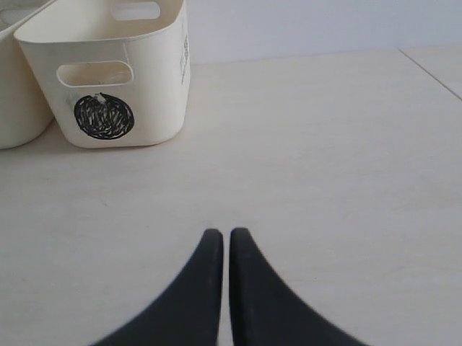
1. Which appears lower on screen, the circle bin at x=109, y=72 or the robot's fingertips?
The robot's fingertips
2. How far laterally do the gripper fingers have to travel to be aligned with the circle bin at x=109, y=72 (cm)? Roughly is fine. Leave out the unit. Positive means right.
-16
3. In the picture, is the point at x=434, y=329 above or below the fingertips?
Below
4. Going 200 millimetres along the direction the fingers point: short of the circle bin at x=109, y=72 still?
Yes
